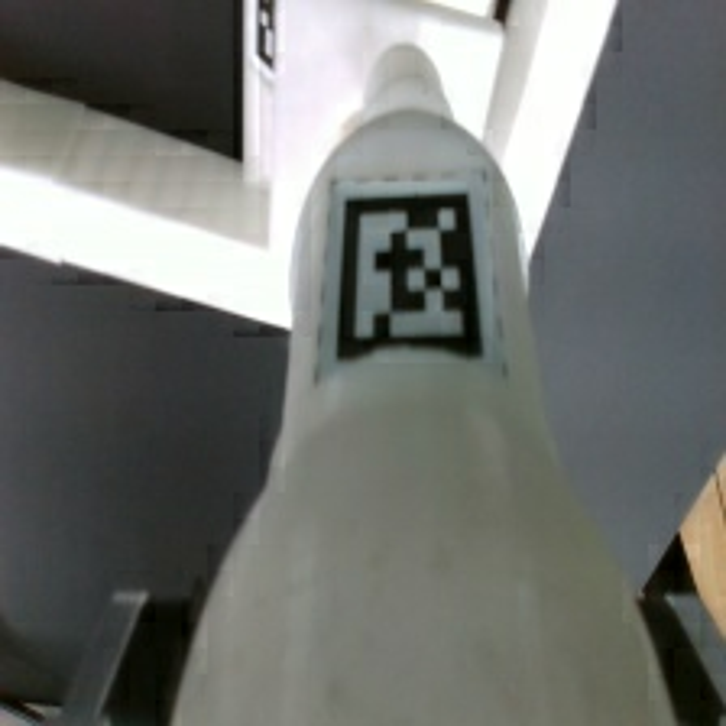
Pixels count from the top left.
Which of pixel x=669, y=247 and pixel x=552, y=426 is at the greater distance from the camera? -> Checking pixel x=669, y=247 against pixel x=552, y=426, the farther from the camera turns out to be pixel x=552, y=426.
Which of pixel x=234, y=283 and pixel x=283, y=380 is at the greater distance from the camera? -> Checking pixel x=234, y=283 against pixel x=283, y=380, the farther from the camera turns out to be pixel x=283, y=380.
Which of pixel x=306, y=150 and pixel x=630, y=497 is at the greater distance from the camera? -> Checking pixel x=306, y=150 against pixel x=630, y=497, the farther from the camera turns out to be pixel x=630, y=497.
From where this photo was taken, how far away is pixel x=620, y=442? -> Pixel x=620, y=442 appears at a camera distance of 0.283 m.
Give the 3D distance separating pixel x=306, y=150 and pixel x=234, y=283. -> Pixel x=234, y=283 lies at a distance from pixel x=306, y=150 of about 0.068 m.
